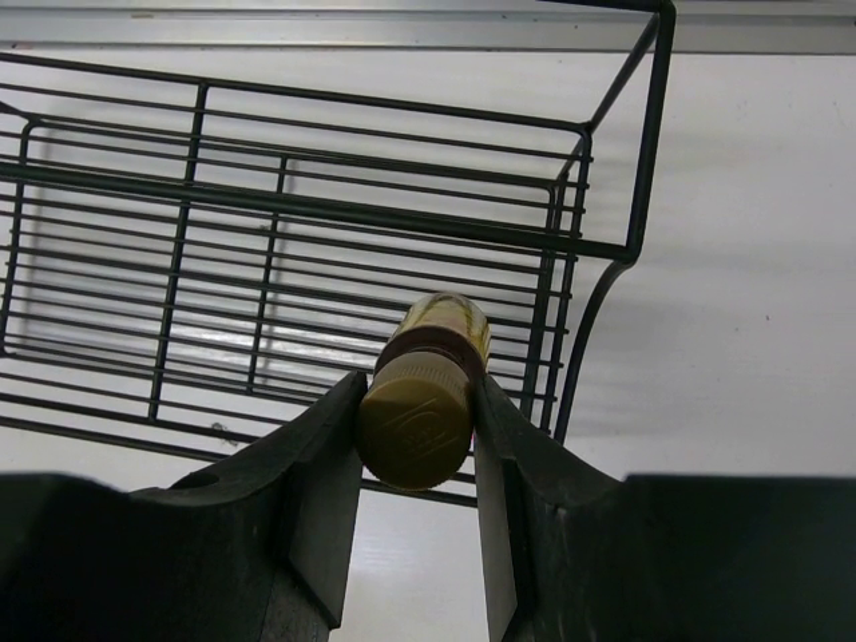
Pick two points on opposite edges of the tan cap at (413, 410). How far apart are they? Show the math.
Physical span: about 3.4 cm
Edges: (413, 352), (413, 488)
Apparent span = 488 - 352 = 136 px
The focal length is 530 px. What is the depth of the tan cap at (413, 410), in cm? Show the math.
Depth = focal length * physical span / apparent span = 530 * 3.4 / 136 = 13.2 cm
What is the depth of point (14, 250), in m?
0.426
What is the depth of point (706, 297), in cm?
40.0
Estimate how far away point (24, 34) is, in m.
0.446
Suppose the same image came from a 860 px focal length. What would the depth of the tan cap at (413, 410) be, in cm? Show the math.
Depth = focal length * physical span / apparent span = 860 * 3.4 / 136 = 21.5 cm
